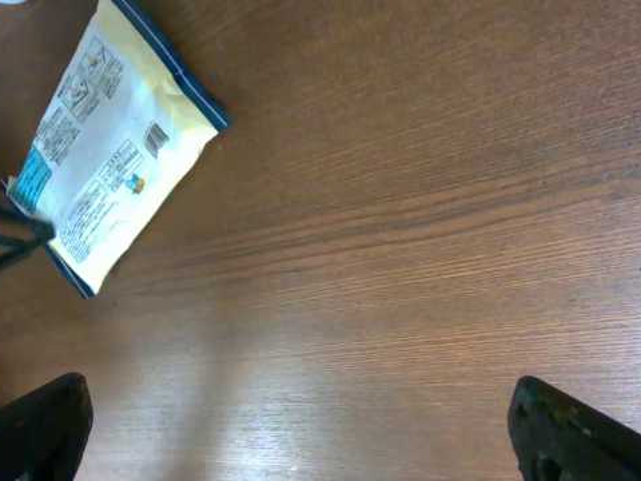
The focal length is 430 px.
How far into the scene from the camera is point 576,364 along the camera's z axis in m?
0.267

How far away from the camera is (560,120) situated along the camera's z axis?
0.241 m

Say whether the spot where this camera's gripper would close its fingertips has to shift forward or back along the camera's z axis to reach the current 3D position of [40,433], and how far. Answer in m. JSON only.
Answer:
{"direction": "back", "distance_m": 0.020}

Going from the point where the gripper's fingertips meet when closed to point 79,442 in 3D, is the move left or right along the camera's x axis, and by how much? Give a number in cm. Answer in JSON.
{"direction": "left", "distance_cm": 4.6}

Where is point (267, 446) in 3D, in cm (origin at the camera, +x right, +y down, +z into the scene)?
(-4.7, 18.2, 37.8)

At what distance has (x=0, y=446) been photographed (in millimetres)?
65

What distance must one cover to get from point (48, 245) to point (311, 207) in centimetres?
27.0

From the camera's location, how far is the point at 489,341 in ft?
0.929

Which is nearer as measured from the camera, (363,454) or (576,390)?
(576,390)

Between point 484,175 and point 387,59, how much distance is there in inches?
3.59

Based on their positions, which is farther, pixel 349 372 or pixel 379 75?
pixel 349 372

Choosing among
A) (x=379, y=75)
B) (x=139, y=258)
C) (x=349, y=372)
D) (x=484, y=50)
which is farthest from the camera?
(x=139, y=258)

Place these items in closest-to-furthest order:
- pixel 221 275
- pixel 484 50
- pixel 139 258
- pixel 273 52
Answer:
pixel 484 50 → pixel 273 52 → pixel 221 275 → pixel 139 258

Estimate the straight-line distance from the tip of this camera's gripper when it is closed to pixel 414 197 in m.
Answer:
0.205

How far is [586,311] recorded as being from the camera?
0.258m

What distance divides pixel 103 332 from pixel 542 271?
0.396m

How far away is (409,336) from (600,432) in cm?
23.5

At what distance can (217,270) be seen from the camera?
354 mm

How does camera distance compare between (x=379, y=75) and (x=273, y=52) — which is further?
(x=273, y=52)

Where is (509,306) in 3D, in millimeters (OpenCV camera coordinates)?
(116, 41, 273)

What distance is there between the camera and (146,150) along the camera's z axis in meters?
0.334

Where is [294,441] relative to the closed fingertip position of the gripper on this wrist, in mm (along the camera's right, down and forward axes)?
(-17, 136, 271)

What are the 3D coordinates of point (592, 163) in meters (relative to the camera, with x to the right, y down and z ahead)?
(0.146, -0.041, 0.240)

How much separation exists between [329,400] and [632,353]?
0.660 feet

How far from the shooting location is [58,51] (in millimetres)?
366

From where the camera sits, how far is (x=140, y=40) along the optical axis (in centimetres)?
32.0

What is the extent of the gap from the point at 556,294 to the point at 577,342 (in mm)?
32
